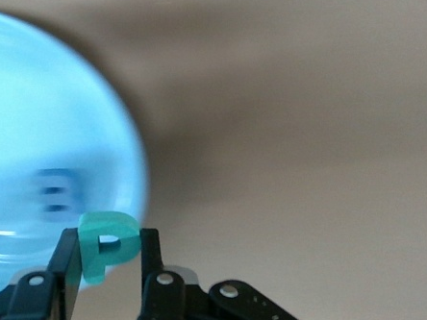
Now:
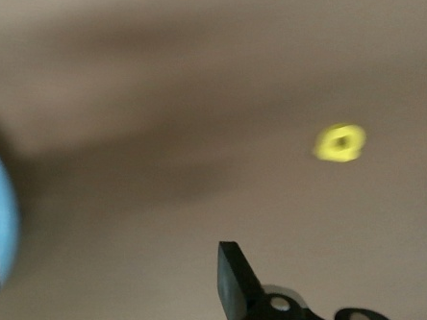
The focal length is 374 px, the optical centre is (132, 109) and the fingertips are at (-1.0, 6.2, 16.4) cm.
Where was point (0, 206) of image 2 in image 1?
[127, 182]
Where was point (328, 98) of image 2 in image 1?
out of view
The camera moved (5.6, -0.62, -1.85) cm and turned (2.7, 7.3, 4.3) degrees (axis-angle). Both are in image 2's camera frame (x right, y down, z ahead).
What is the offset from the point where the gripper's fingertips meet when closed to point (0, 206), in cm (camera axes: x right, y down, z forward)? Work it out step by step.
Match in image 1: (127, 182)
Lens distortion: small
With the camera's turn undone = (127, 182) rotated by (-2.7, -7.3, -4.3) degrees = (85, 203)
Shift in x = 85 - 0 = 85 px
Pixels from centre = 85 - 132 = -47 px
Depth = (focal length * move right - pixels from centre * move ahead) / shift = (374 * 5.6 - (-47) * (-1.85)) / 85 = (2094.4 - 86.95) / 85 = 2007.45 / 85 = 23.6 cm
Right of the camera = (x - centre x) * depth / focal length = (0 - 132) * 23.6 / 374 = -8.3 cm
Down from the camera = (y - centre y) * depth / focal length = (206 - 109) * 23.6 / 374 = 6.1 cm
From the fingertips = (right, down, depth) - fingertips = (-8.3, 6.1, 23.6) - (-1.0, 6.2, 16.4) = (-7.3, -0.1, 7.2) cm
If I closed now, would that point be between the fingertips? no
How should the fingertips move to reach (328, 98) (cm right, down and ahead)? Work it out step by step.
Match in image 1: out of view, so can't triangulate
Estimated depth ~ 24.7 cm
Right of the camera = (x - centre x) * depth / focal length = (328 - 132) * 24.7 / 374 = 12.9 cm
Down from the camera = (y - centre y) * depth / focal length = (98 - 109) * 24.7 / 374 = -0.7 cm
From the fingertips = (right, down, depth) - fingertips = (12.9, -0.7, 24.7) - (-1.0, 6.2, 16.4) = (13.9, -6.9, 8.3) cm
If I closed now, would that point be between the fingertips? no
